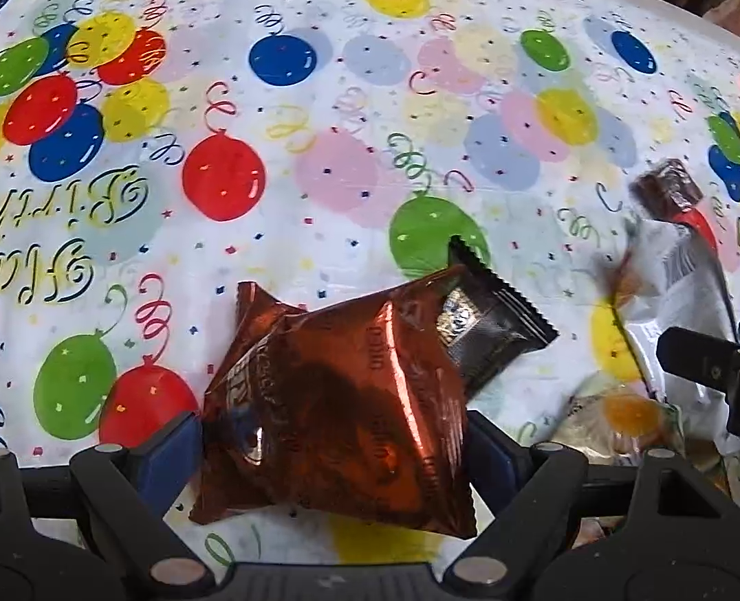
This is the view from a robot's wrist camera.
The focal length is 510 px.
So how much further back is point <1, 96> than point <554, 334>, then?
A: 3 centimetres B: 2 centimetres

A: 3 centimetres

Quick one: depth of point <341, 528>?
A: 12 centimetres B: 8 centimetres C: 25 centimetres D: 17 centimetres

D: 17 centimetres

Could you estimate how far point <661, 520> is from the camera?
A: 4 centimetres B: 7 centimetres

B: 7 centimetres

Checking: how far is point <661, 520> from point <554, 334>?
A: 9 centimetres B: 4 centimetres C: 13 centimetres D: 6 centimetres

C: 13 centimetres

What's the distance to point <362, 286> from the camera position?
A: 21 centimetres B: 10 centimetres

A: 21 centimetres

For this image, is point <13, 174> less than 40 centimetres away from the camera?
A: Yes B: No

A: Yes

